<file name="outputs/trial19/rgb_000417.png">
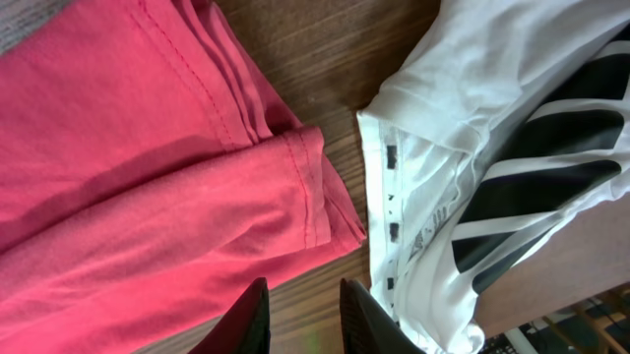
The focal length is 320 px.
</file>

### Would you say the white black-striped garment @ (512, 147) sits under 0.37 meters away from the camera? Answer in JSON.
{"estimate": true}

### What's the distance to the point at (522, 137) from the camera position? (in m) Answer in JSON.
{"estimate_m": 0.170}

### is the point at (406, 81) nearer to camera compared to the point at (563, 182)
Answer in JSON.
{"estimate": true}

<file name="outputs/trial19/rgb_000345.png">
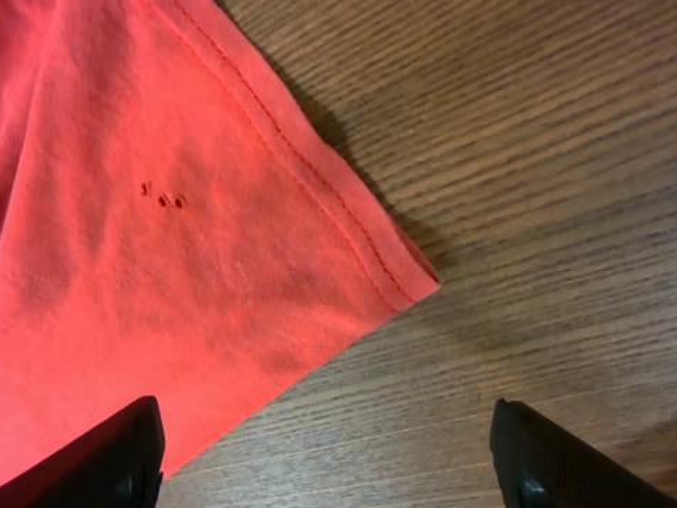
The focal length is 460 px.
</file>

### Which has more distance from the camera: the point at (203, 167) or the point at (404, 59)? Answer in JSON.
{"estimate": "point at (203, 167)"}

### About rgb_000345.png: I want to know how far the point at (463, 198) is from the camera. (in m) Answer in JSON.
{"estimate_m": 0.127}

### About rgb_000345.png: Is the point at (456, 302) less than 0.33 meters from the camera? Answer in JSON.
{"estimate": true}

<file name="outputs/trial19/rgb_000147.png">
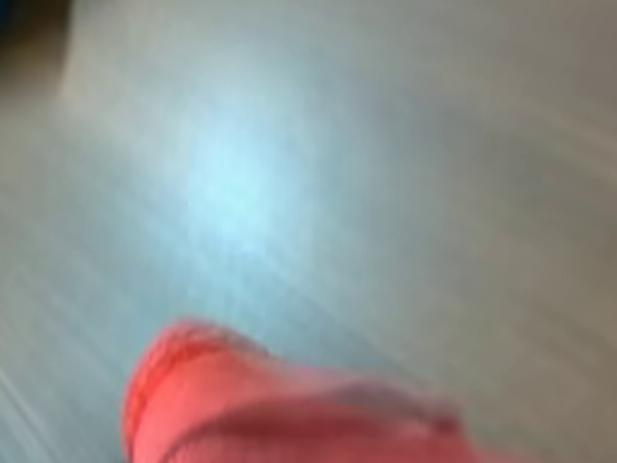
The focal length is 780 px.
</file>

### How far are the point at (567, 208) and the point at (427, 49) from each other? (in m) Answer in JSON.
{"estimate_m": 0.114}

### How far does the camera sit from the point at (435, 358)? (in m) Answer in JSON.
{"estimate_m": 0.354}

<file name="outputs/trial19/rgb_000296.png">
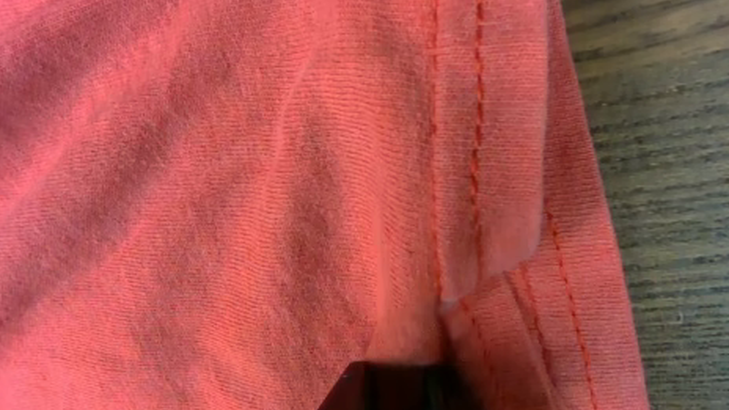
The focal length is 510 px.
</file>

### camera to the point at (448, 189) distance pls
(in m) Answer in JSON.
{"estimate_m": 0.085}

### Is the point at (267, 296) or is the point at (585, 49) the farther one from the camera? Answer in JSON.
{"estimate": "point at (267, 296)"}

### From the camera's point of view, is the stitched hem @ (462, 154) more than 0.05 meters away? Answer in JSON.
{"estimate": true}

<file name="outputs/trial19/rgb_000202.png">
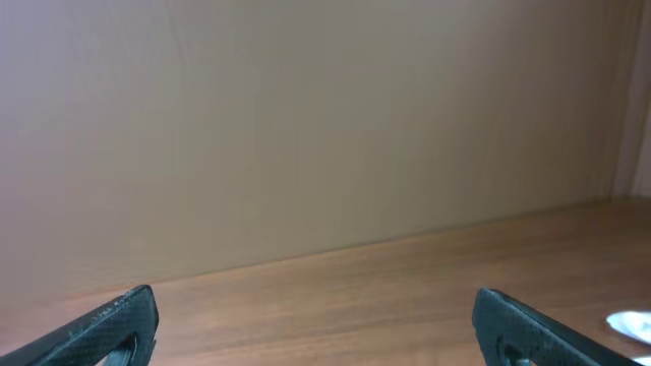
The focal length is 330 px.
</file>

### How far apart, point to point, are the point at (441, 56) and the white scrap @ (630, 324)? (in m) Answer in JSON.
{"estimate_m": 0.430}

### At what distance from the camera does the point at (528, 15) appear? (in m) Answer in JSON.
{"estimate_m": 0.520}

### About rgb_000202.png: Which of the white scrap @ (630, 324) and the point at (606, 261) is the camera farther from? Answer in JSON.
{"estimate": "point at (606, 261)"}

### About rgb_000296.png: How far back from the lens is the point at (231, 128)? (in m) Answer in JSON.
{"estimate_m": 0.101}

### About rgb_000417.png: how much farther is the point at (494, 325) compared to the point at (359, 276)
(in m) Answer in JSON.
{"estimate_m": 0.080}

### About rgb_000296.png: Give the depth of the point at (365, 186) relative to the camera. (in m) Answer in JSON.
{"estimate_m": 0.093}

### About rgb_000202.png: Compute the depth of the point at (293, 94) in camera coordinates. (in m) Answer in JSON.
{"estimate_m": 0.563}

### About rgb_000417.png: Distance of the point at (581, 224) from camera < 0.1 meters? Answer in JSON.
{"estimate": false}

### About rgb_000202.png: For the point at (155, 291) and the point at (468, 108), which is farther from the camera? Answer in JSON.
{"estimate": "point at (155, 291)"}

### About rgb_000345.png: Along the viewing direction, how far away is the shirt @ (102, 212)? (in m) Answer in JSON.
{"estimate_m": 0.160}

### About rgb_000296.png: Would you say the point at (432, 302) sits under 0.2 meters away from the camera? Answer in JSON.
{"estimate": true}

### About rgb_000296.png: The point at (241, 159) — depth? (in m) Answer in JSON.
{"estimate_m": 0.103}

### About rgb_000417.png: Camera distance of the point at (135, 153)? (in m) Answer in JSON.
{"estimate_m": 0.147}

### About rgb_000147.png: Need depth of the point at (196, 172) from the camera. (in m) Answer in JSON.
{"estimate_m": 0.429}

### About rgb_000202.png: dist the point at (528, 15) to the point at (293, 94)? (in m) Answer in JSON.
{"estimate_m": 0.396}

